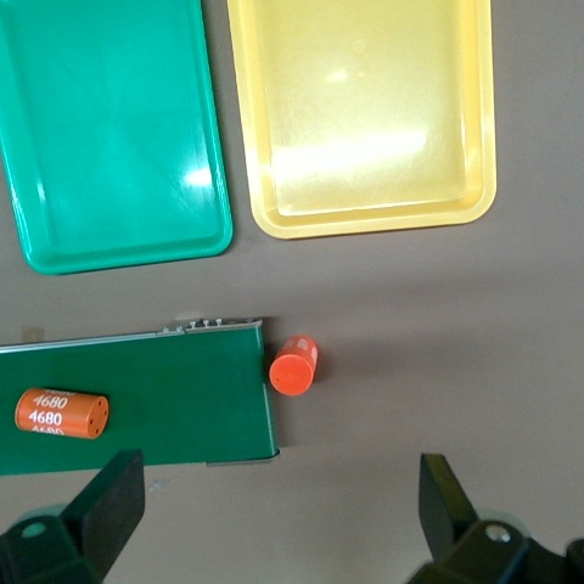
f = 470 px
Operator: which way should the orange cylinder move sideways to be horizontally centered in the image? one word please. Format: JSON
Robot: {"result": "right"}
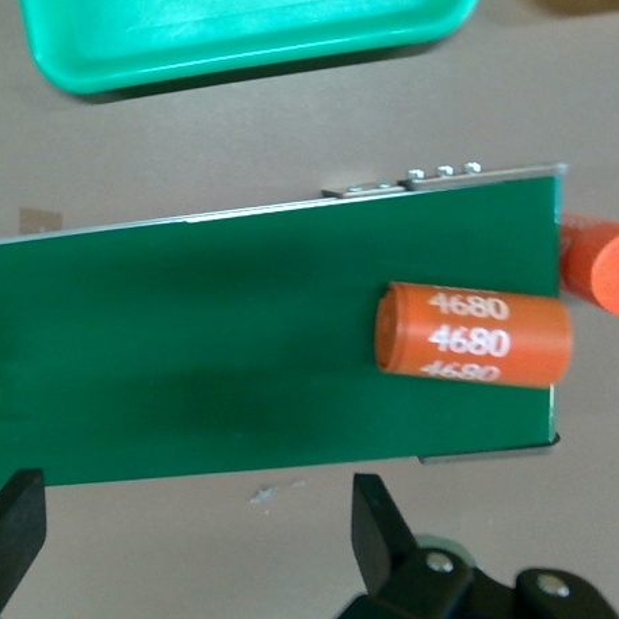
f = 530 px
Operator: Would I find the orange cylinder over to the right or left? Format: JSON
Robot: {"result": "right"}
